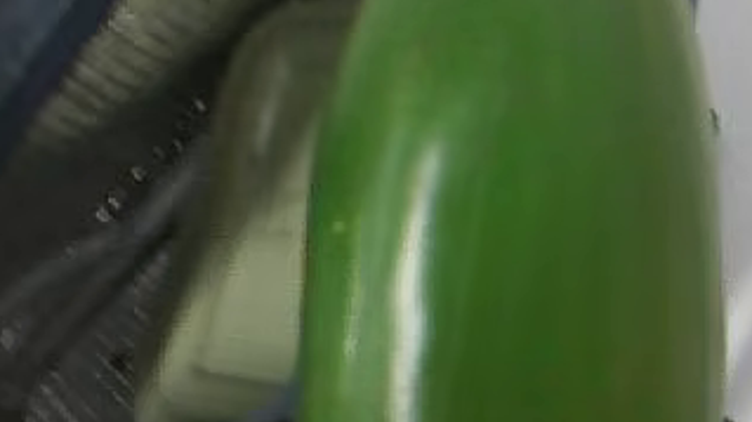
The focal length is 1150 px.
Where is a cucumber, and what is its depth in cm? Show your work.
Position in the image: (515, 361)
Edge pixels: (301, 364), (723, 368)
Size in the image = √((723 - 301)² + (368 - 364)²) = 422 px
Real size ≈ 3.9 cm
Depth = focal length × real size / size in the image = 1150 × 3.9 / 422 = 10.6 cm
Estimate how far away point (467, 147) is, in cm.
9.9
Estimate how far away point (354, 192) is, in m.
0.10
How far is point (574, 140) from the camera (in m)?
0.10
